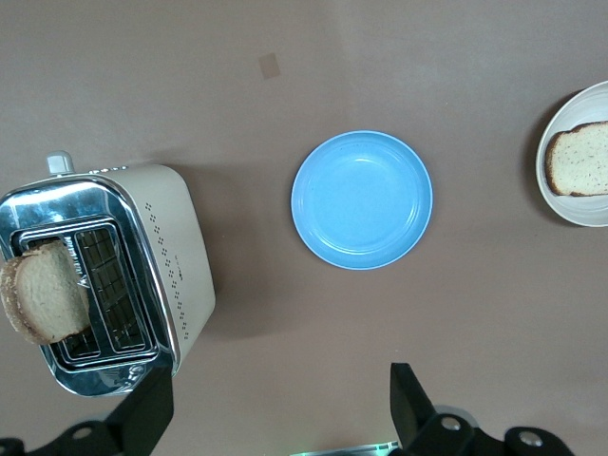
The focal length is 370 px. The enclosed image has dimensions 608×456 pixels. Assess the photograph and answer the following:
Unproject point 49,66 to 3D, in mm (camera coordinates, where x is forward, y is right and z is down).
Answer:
(505, -356, -230)

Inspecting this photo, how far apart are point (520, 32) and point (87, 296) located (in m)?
0.63

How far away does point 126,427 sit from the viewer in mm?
114

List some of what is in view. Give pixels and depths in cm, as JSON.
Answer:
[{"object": "toaster", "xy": [171, 237], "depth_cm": 43.8}]

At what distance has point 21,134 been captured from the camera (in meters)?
0.53

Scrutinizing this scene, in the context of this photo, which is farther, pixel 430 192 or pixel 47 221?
pixel 430 192

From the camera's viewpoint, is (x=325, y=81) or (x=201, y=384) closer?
(x=325, y=81)

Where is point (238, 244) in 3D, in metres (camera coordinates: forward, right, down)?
(0.563, -0.104, 0.019)

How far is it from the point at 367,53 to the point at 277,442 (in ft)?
2.13

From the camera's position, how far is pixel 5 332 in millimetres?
603

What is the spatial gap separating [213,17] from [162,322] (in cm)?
39.6

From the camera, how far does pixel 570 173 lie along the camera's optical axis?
511 millimetres

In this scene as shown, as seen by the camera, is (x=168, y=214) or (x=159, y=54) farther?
(x=159, y=54)

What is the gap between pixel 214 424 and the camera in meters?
0.65

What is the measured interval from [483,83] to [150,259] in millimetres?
483

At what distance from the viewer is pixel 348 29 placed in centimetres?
48.9

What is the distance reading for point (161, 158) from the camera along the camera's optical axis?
0.53m

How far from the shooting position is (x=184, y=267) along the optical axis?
1.510 feet
